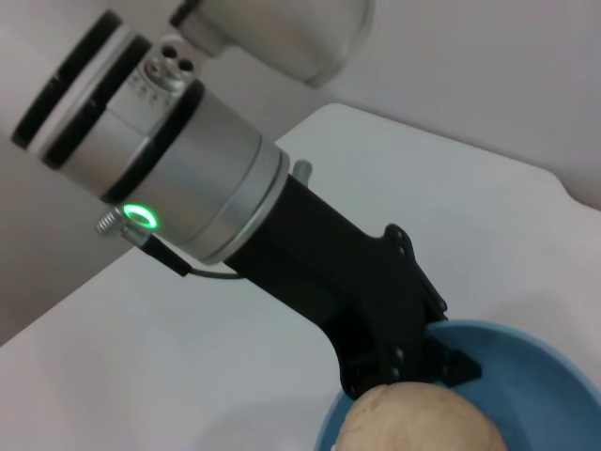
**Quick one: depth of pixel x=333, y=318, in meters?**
0.297m or so.

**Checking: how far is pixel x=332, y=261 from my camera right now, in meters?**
I'd estimate 0.279m.

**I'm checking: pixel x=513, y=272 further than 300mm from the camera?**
yes

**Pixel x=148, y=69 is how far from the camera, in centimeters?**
About 22.8cm.

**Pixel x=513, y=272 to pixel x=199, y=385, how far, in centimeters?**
My estimate is 29.5cm.

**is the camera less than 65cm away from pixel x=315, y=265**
yes

